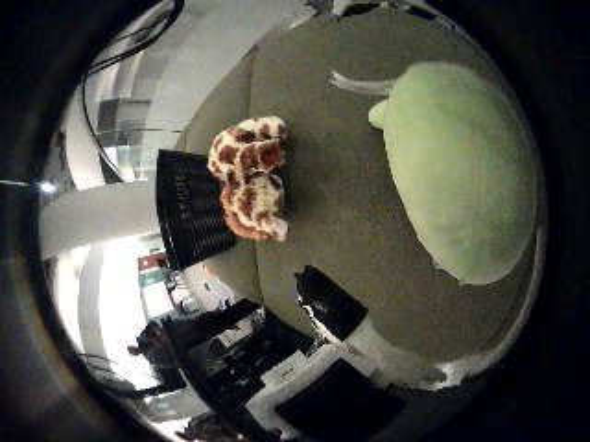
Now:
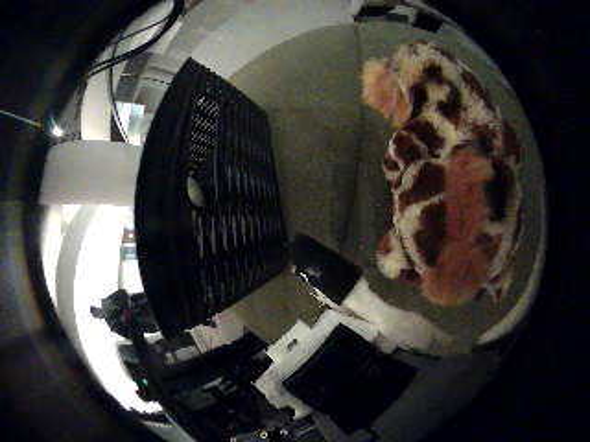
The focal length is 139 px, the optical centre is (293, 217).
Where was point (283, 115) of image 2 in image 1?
hidden
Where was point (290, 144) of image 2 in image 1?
hidden
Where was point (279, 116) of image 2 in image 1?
hidden
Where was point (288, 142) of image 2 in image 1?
hidden
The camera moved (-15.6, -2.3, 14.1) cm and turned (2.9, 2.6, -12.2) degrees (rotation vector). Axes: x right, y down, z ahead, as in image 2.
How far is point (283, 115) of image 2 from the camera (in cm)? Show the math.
Same point in image 1: hidden, so can't triangulate
Depth by eye ~ 17.7 cm
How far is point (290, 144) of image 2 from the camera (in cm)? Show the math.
Same point in image 1: hidden, so can't triangulate
Depth by eye ~ 16.9 cm
